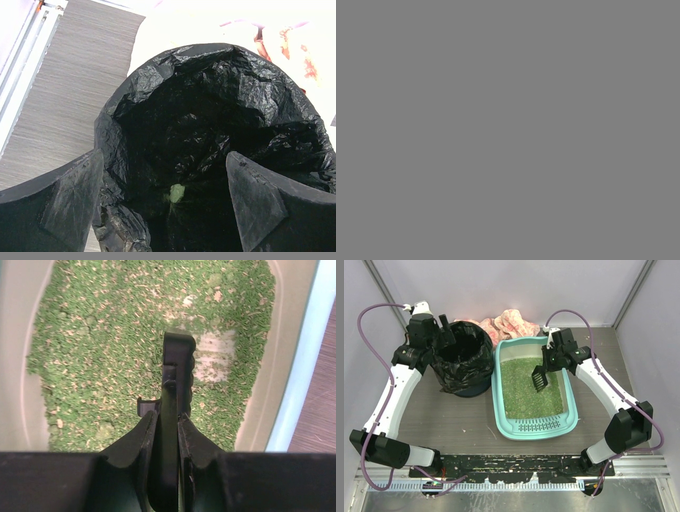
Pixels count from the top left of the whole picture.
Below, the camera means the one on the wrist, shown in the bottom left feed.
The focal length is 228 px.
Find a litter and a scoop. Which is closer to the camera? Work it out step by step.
Litter: pixel (107, 353), depth ≈ 31.3 cm
Scoop: pixel (177, 373), depth ≈ 18.1 cm
Compare the depths: 18.1 < 31.3
Closer: scoop
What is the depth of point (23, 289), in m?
0.266
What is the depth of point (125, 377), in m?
0.319
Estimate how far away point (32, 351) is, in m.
0.302
